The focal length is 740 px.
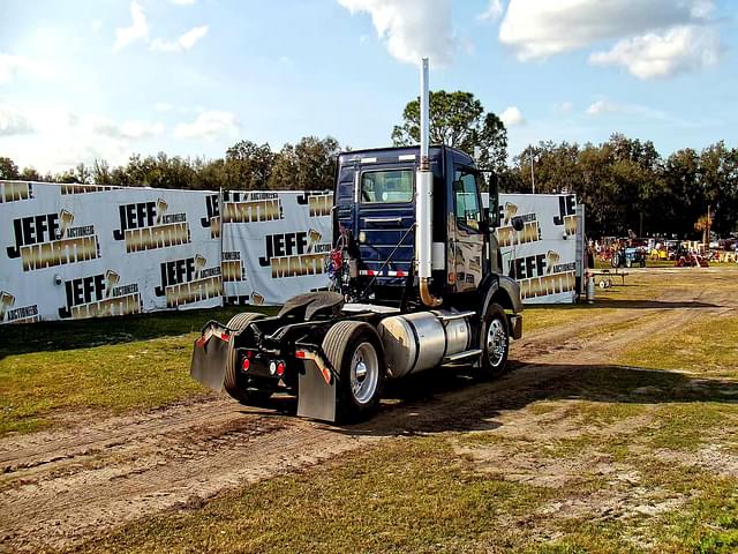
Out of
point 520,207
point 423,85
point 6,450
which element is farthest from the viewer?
point 520,207

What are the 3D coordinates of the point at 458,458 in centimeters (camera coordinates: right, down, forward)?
(80, 162, 665)

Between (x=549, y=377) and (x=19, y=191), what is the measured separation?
12.0 metres

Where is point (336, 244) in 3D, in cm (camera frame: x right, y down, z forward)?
(-45, -45, 1016)

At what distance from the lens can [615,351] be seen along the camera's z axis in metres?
13.4

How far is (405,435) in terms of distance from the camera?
7477 mm

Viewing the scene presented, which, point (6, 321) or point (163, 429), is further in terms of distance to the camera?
point (6, 321)

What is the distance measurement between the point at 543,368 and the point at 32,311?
1126 cm

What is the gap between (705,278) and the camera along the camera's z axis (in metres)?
35.3

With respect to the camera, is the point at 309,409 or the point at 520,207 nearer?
the point at 309,409

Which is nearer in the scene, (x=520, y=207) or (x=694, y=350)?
(x=694, y=350)

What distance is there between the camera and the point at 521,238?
73.9 feet

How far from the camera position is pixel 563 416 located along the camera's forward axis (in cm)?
848

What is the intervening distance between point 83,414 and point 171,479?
2.78m

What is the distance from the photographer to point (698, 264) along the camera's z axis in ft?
158

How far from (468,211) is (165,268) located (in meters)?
11.3

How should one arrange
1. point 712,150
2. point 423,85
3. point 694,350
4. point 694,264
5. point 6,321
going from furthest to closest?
point 712,150
point 694,264
point 6,321
point 694,350
point 423,85

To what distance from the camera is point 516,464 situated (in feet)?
21.4

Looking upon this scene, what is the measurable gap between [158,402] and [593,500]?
536cm

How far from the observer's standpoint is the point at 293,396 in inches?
345

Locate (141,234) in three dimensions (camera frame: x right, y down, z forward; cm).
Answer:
(-574, -106, 1878)

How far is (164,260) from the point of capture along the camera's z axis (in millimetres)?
19312

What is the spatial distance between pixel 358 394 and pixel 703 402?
14.5 ft
